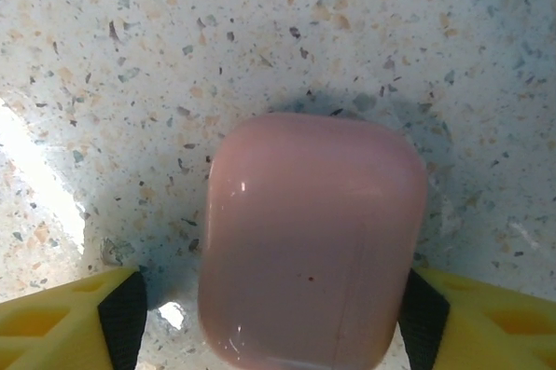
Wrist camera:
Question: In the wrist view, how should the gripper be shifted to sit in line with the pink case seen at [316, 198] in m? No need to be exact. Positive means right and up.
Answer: (0.01, 0.03)

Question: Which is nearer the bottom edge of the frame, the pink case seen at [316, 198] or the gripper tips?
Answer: the gripper tips

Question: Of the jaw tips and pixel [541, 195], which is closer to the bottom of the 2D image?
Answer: the jaw tips

